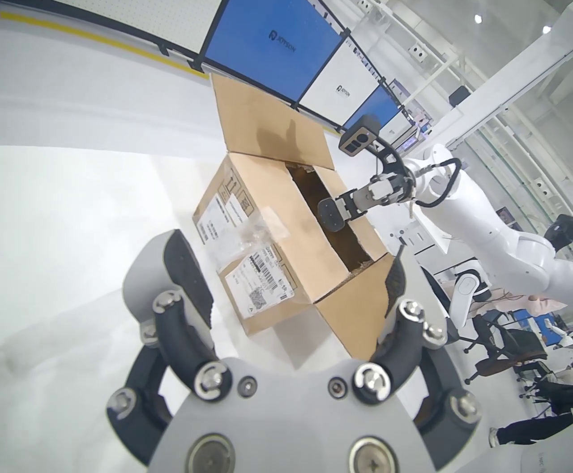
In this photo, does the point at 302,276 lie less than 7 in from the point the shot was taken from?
no

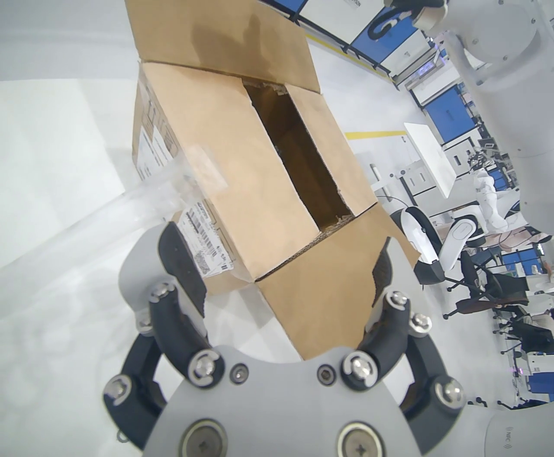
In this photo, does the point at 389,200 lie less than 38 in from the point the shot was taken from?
no

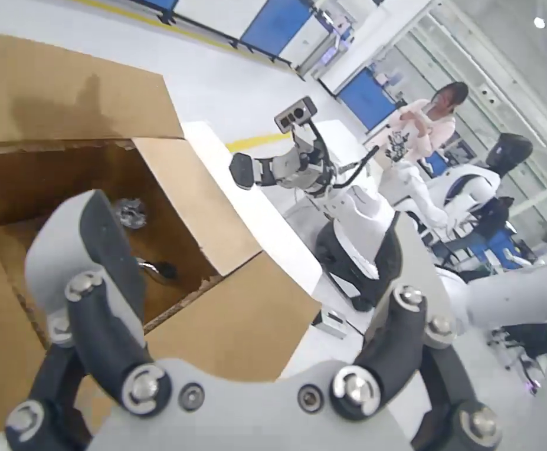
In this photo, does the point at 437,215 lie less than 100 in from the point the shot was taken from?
yes

